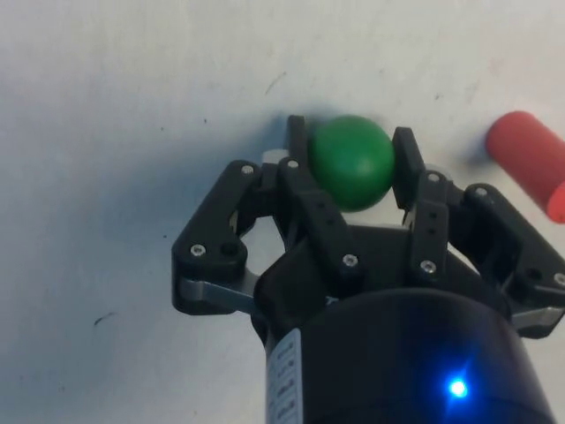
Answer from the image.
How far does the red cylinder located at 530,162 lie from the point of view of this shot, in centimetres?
The z-distance from the camera to the red cylinder located at 530,162 is 25 centimetres.
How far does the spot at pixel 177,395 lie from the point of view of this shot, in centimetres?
The z-distance from the camera to the spot at pixel 177,395 is 37 centimetres.
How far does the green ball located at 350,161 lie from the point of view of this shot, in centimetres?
The z-distance from the camera to the green ball located at 350,161 is 22 centimetres.
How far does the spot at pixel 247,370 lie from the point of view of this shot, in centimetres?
The z-distance from the camera to the spot at pixel 247,370 is 37 centimetres.
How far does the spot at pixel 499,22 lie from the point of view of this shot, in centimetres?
The z-distance from the camera to the spot at pixel 499,22 is 25 centimetres.
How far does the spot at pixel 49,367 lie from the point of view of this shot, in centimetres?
The z-distance from the camera to the spot at pixel 49,367 is 34 centimetres.
